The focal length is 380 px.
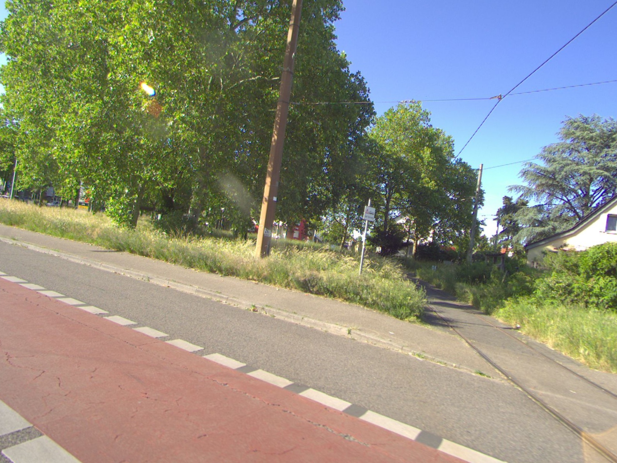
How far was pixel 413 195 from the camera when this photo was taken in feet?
132

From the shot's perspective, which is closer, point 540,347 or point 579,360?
point 579,360

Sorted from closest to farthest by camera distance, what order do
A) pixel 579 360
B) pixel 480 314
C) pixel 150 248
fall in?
pixel 579 360, pixel 480 314, pixel 150 248

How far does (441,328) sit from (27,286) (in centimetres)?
849

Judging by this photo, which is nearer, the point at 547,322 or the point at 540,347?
the point at 540,347

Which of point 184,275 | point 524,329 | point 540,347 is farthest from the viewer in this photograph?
point 184,275

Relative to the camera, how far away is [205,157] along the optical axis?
52.9 feet

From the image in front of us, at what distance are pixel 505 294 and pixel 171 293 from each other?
11.0 m

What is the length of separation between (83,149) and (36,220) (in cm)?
501

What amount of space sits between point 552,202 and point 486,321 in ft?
122

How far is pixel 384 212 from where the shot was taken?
53.9 meters

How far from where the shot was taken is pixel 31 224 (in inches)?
742

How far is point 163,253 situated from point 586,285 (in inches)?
525

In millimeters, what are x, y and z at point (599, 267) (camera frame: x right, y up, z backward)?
(8624, -1027, -10918)

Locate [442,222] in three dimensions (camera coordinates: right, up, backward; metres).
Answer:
(17.59, 1.13, -49.25)

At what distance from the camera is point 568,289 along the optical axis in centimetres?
1099

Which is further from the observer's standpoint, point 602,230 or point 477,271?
point 602,230

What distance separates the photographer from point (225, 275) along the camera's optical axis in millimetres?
11468

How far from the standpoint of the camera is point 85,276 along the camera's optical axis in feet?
30.2

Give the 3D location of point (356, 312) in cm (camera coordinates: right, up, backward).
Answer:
(106, -171, -826)

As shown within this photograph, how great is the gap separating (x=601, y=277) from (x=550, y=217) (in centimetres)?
3374

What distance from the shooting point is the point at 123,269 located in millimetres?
10741

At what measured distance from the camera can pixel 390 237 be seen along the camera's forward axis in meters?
43.7
